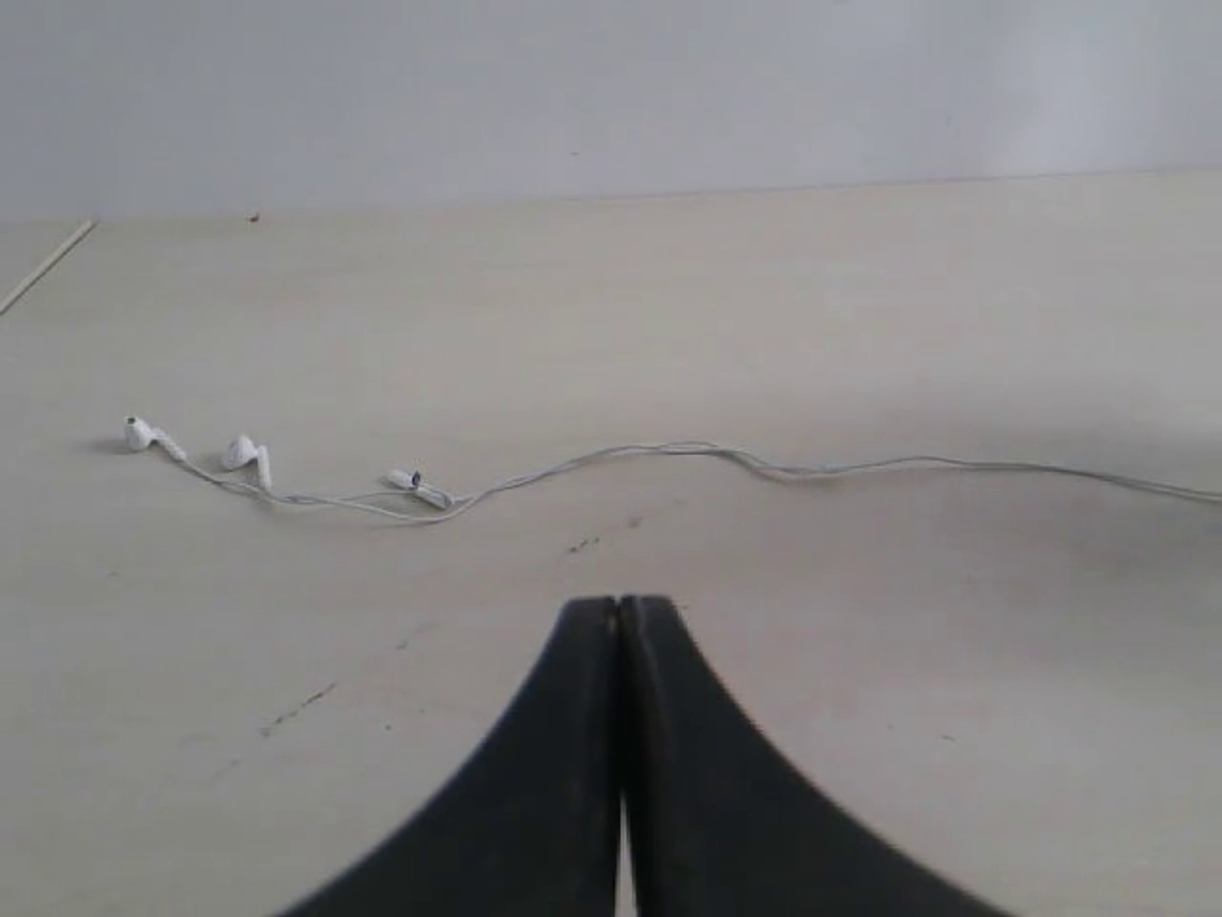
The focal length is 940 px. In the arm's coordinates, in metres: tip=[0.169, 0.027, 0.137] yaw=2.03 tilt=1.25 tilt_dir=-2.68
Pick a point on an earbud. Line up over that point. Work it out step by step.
Earbud: pixel (138, 434)
Where the gripper would land: below the image
Gap right in the image ≈ -0.236 m
Gap up in the image ≈ 0.284 m
Image right, in the arm's axes = (cos(yaw), sin(yaw)) = (cos(2.03), sin(2.03)) = (-0.443, 0.896)
Image up, in the arm's axes = (-sin(yaw), cos(yaw)) = (-0.896, -0.443)
Move = gap right × image right + gap up × image up = -0.236 × (-0.443, 0.896) + 0.284 × (-0.896, -0.443) = (-0.150, -0.337) m
Target = tip + move = (0.169, 0.027) + (-0.150, -0.337) = (0.019, -0.310) m
Distance to move = √((-0.150)² + (-0.337)²) = 0.369 m
Lined up before the move (within 0.02 m)? 0.369 ≥ 0.02, so no
